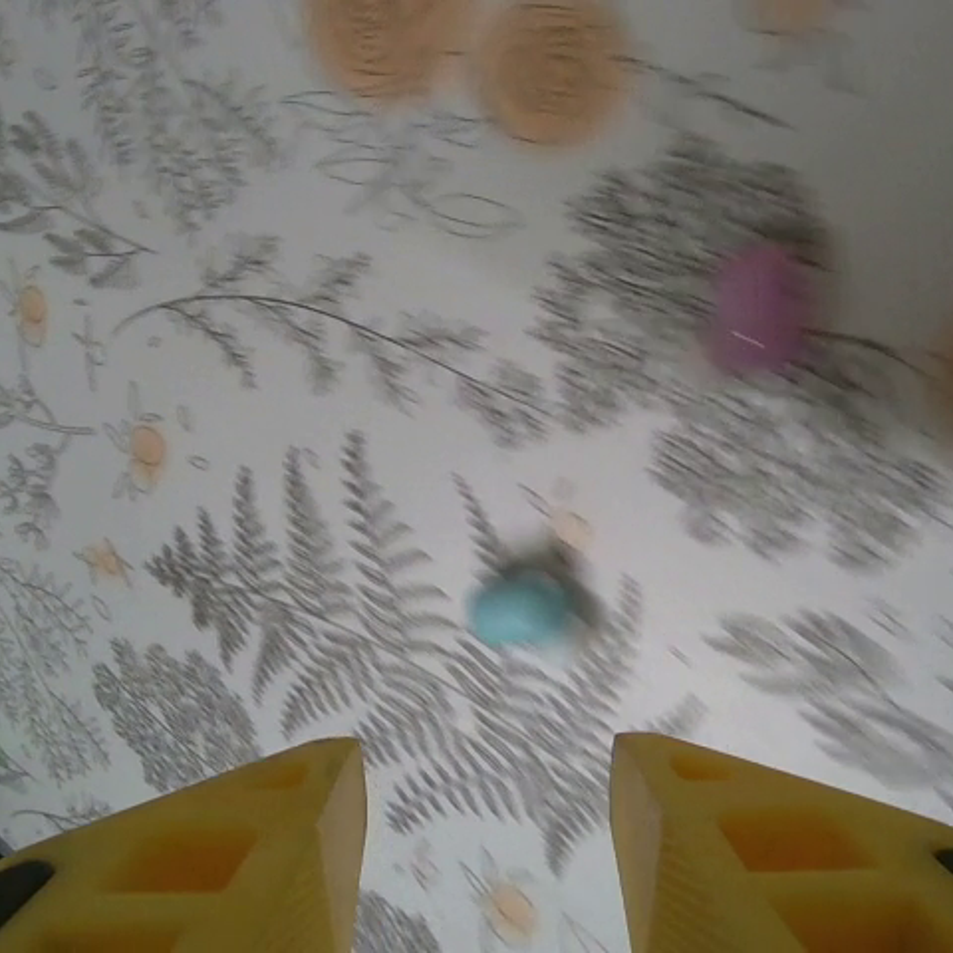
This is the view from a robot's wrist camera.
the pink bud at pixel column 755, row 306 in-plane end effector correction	4.4 cm right / 4.3 cm up
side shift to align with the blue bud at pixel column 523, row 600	0.9 cm right
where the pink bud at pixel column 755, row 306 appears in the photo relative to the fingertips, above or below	above
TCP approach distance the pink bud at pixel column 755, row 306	5.6 cm
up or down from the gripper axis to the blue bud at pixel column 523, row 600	down
